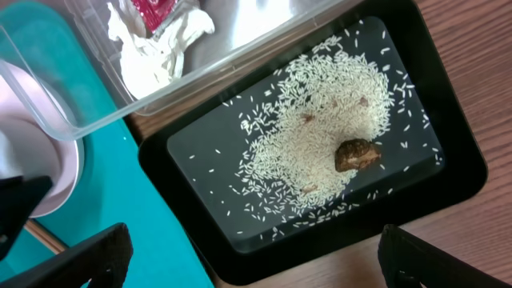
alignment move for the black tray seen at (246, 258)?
Slide 0.4 inches to the left and 7.2 inches down.

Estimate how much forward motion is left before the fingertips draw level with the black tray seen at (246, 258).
Still 6.0 inches.

